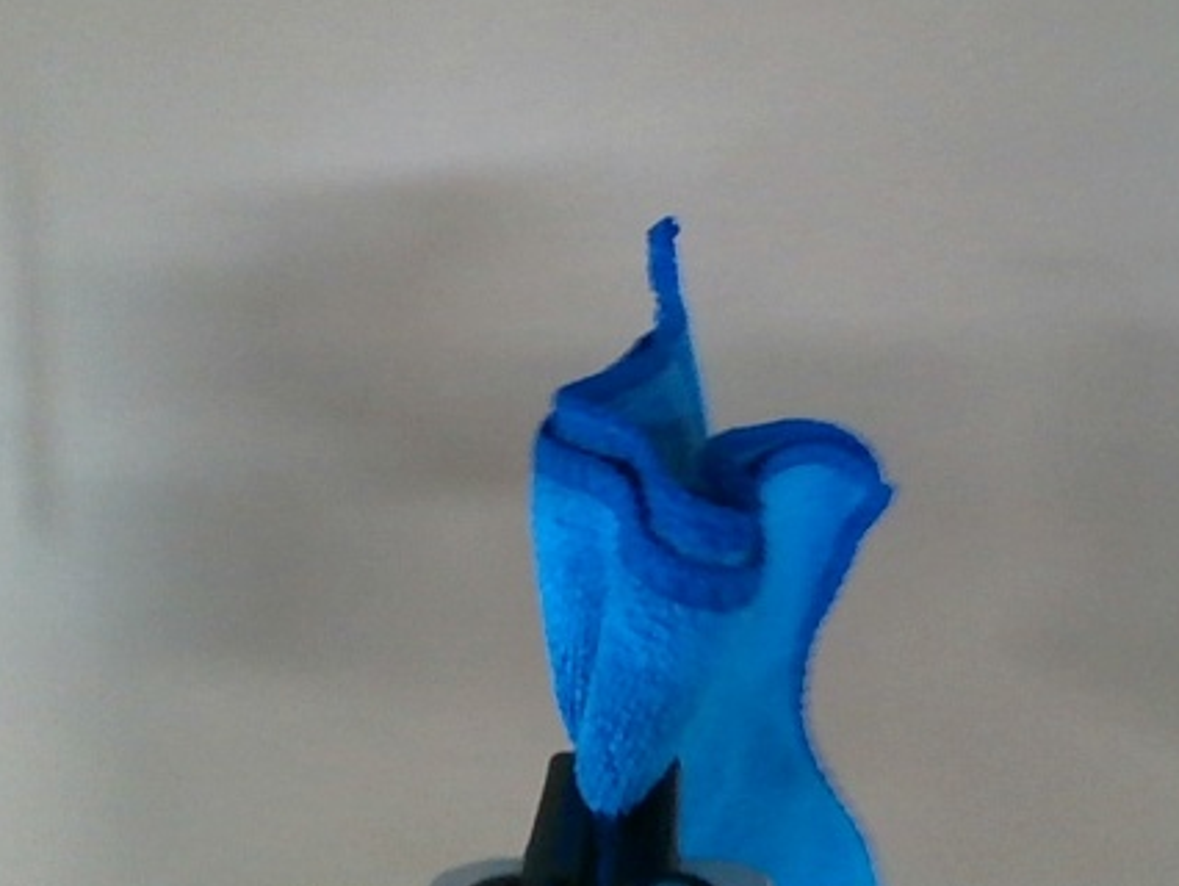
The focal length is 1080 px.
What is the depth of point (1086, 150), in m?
0.40
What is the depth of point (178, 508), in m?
0.63
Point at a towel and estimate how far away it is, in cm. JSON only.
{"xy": [693, 549], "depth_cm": 13.8}
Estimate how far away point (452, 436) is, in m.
0.54
